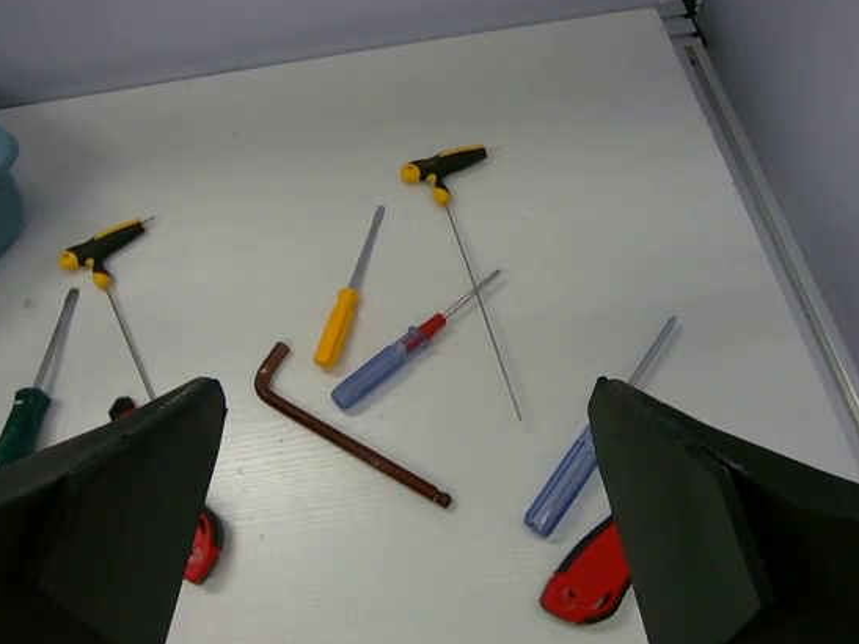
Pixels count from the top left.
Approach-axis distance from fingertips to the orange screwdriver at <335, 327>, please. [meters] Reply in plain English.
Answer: The remaining forward travel before the fingers are even with the orange screwdriver at <335, 327> is 0.21 meters.
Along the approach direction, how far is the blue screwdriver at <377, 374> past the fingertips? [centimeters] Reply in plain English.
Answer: The approach-axis offset between the TCP and the blue screwdriver at <377, 374> is 18 centimeters.
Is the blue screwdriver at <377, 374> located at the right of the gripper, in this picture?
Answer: No.
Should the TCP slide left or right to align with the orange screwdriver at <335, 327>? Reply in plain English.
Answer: Horizontally, the orange screwdriver at <335, 327> is offset from the gripper to the left.
